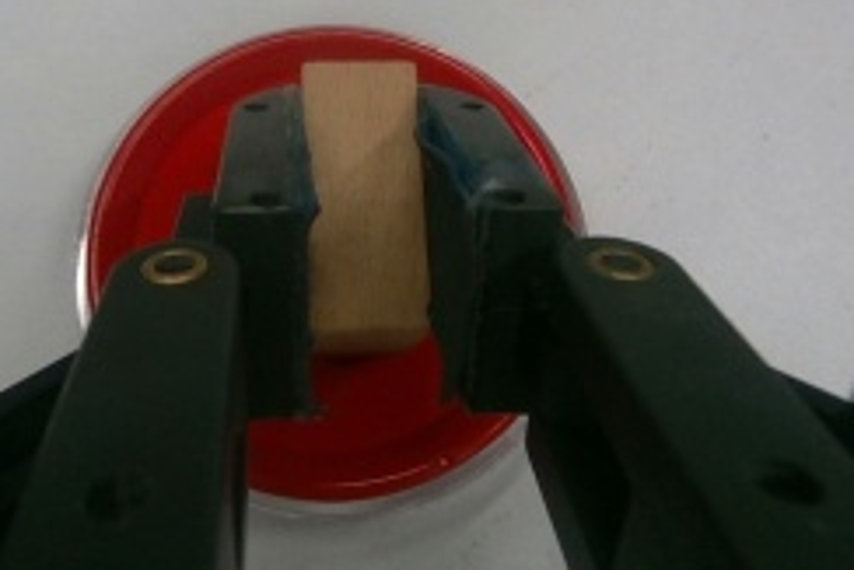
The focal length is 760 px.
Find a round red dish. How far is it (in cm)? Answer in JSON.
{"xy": [386, 438], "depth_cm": 11.0}
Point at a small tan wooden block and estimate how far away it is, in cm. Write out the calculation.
Pixel: (365, 239)
Opposite edges: (359, 65), (372, 352)
Size in the image = √((372 − 359)² + (352 − 65)²) = 287 px
Physical size ≈ 4.0 cm
Depth = focal length × physical size / size in the image = 760 × 4.0 / 287 = 10.6 cm
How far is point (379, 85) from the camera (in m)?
0.107
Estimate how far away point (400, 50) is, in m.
0.131
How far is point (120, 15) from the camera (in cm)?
15.1
